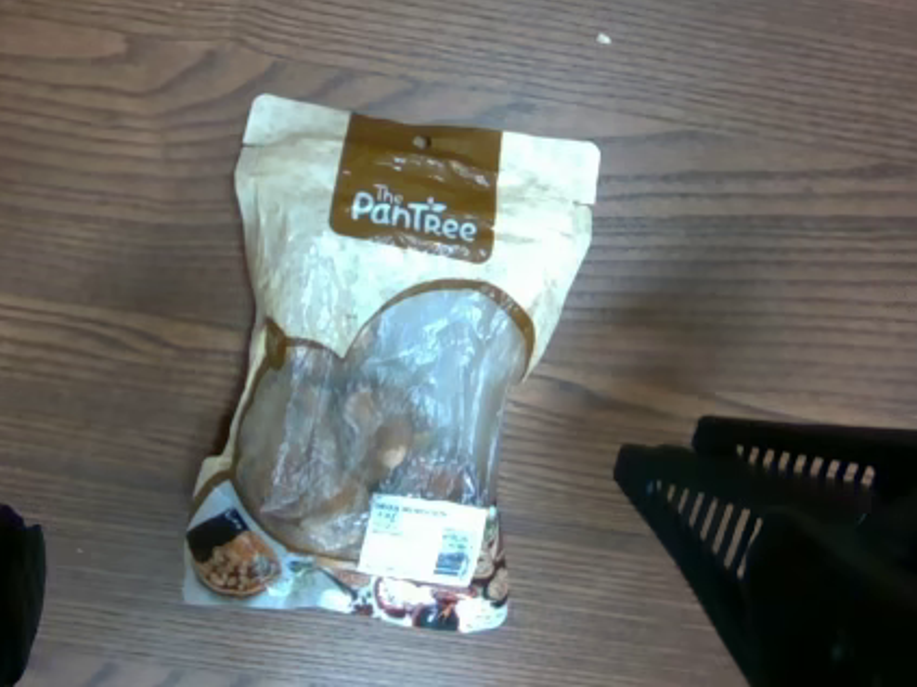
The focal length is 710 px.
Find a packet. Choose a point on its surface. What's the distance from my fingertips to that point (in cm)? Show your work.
Where the fingertips would meet: at (369, 549), depth ≈ 9.5 cm
Packet: at (419, 222), depth ≈ 29.7 cm
Forward = object depth − fingertip depth = 29.7 − 9.5 = 20.2 cm
Right of the fingertips ≈ 1.9 cm
Down from the fingertips ≈ -6.6 cm
Total distance = √(forward² + right² + down²) = √(20.2² + 1.9² + (-6.6)²) = 21.3 cm
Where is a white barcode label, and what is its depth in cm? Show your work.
Location: (423, 536)
Edges: (367, 532), (477, 548)
Size in the image = √((477 − 367)² + (548 − 532)²) = 111 px
Physical size ≈ 4.7 cm
Depth = focal length × physical size / size in the image = 710 × 4.7 / 111 = 30.1 cm
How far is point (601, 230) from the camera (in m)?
0.33
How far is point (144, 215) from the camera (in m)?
0.32
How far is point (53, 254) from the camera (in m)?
0.32
